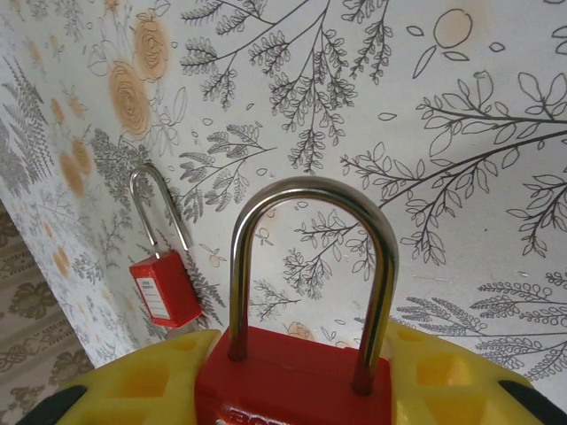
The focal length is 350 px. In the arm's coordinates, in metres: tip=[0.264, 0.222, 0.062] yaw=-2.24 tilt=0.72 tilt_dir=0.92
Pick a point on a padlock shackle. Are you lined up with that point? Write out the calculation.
Padlock shackle: at (330, 190)
Where the gripper would land, going straight down: (379, 263)
Gap right in the picture ~ 0.014 m, after correcting for the viewing angle (in raw pixels, the point is left of the landing spot)
Gap up in the picture ~ 0.050 m
Picture right, in the arm's axes = (cos(yaw), sin(yaw)) = (cos(-2.24), sin(-2.24)) = (-0.620, -0.784)
Picture up, in the arm's axes = (-sin(yaw), cos(yaw)) = (0.784, -0.620)
Move = gap right * picture right + gap up * picture up = 0.014 * (-0.620, -0.784) + 0.050 * (0.784, -0.620) = (0.031, -0.042) m
Goal = tip + move = (0.264, 0.222) + (0.031, -0.042) = (0.295, 0.180) m
Length of the move = sqrt(0.031**2 + (-0.042)**2) = 0.052 m
Lined up (within 0.02 m)? 0.052 >= 0.02, so no
